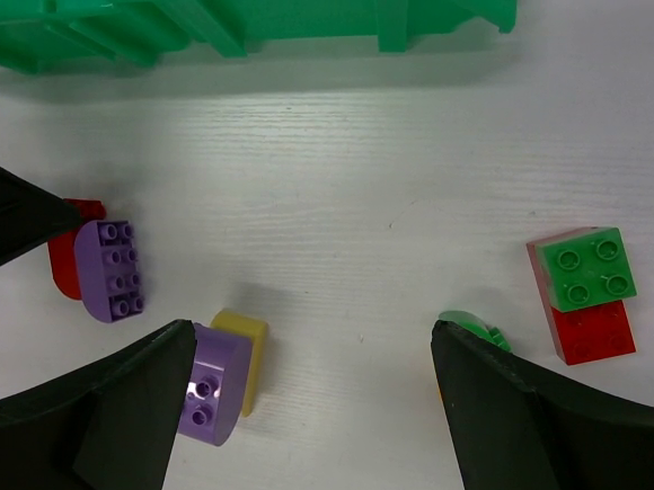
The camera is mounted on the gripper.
L/R of the green brick at (585, 268) w.r.t. gripper:
right
the green brick at (585, 268) axial distance ahead of gripper (centimeters):
5
